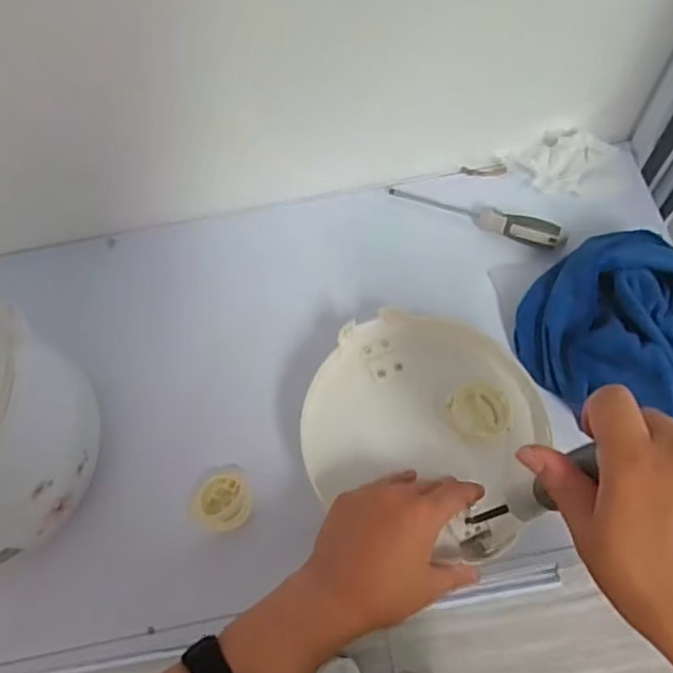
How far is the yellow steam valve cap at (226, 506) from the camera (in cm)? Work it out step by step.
Edge pixels: (223, 472), (223, 532)
Real size parallel to the image plane ~ 5.2 cm
Size in pixels = 532 - 472 = 60 px
Focal length ~ 640 px
Depth = focal length * real size / size in pixels = 640 * 5.2 / 60 = 55.5 cm
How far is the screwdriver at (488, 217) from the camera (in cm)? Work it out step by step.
Edge pixels: (387, 189), (566, 241)
Real size parallel to the image plane ~ 19.0 cm
Size in pixels = sqrt((566 - 387)**2 + (241 - 189)**2) = 186 px
Depth = focal length * real size / size in pixels = 640 * 19.0 / 186 = 65.4 cm
